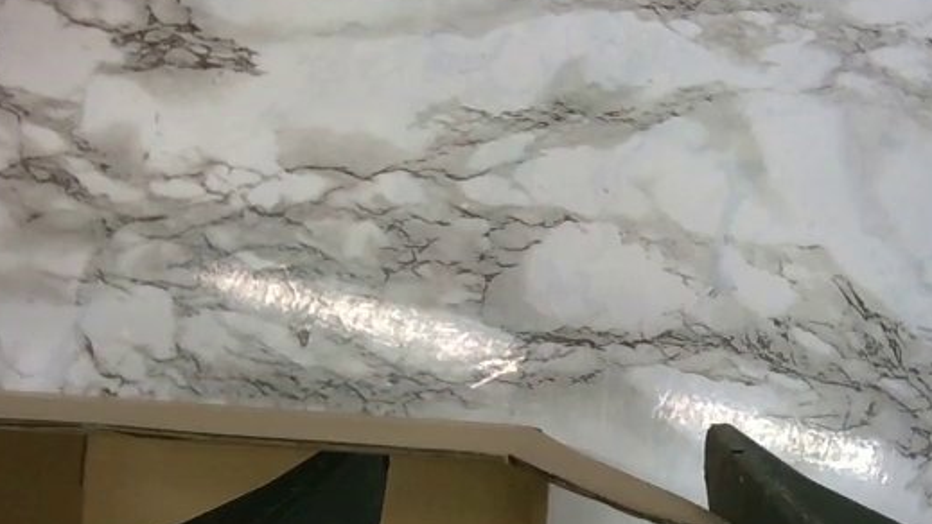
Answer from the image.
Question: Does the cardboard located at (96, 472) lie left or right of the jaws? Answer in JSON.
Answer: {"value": "left"}

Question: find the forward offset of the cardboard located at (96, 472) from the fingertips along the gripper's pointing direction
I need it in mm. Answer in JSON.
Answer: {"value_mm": 58}

